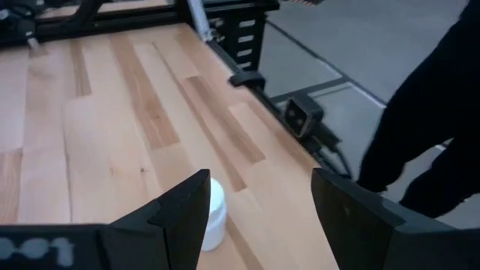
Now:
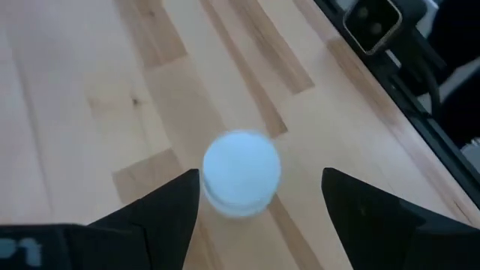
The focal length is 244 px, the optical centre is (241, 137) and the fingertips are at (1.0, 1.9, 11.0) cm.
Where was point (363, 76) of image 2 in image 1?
[299, 151]
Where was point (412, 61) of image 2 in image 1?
[327, 141]
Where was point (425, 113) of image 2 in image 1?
[342, 174]
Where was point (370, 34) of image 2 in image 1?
[297, 125]
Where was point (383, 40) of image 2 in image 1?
[304, 128]
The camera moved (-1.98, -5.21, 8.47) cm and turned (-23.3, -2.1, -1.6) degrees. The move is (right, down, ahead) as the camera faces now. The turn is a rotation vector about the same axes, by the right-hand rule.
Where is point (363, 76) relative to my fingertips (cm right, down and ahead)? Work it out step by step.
In image 1: (299, 151)
Lens distortion: small
Corrected for the turn = (299, 151) rotated by (23.3, 2.1, 1.6) degrees = (314, 50)
Shift in x = 314 - 363 = -49 px
Pixels from centre = 314 - 241 = 73 px
Depth = (focal length × move right - pixels from centre × move ahead) / shift = (244 × (-1.98) - 73 × 8.47) / (-49) = (-483.12 - 618.31) / (-49) = -1101.43 / (-49) = 22.5 cm
Right of the camera = (x - centre x) × depth / focal length = (363 - 241) × 22.5 / 244 = 11.2 cm
Down from the camera = (y - centre y) × depth / focal length = (76 - 137) × 22.5 / 244 = -5.6 cm
From the fingertips = (right, down, depth) - fingertips = (11.2, -5.6, 22.5) - (1.0, 1.9, 11.0) = (10.2, -7.5, 11.5) cm
Between the fingers? no
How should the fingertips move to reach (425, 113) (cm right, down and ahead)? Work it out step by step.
In image 1: (342, 174)
Lens distortion: small
Corrected for the turn = (342, 174) rotated by (23.3, 2.1, 1.6) degrees = (355, 76)
Shift in x = 355 - 425 = -70 px
Pixels from centre = 355 - 241 = 114 px
Depth = (focal length × move right - pixels from centre × move ahead) / shift = (244 × (-1.98) - 114 × 8.47) / (-70) = (-483.12 - 965.58) / (-70) = -1448.7 / (-70) = 20.7 cm
Right of the camera ≈ 15.8 cm
Down from the camera ≈ -2.0 cm
From the fingertips = (right, down, depth) - fingertips = (15.8, -2.0, 20.7) - (1.0, 1.9, 11.0) = (14.8, -3.9, 9.7) cm
Between the fingers? no
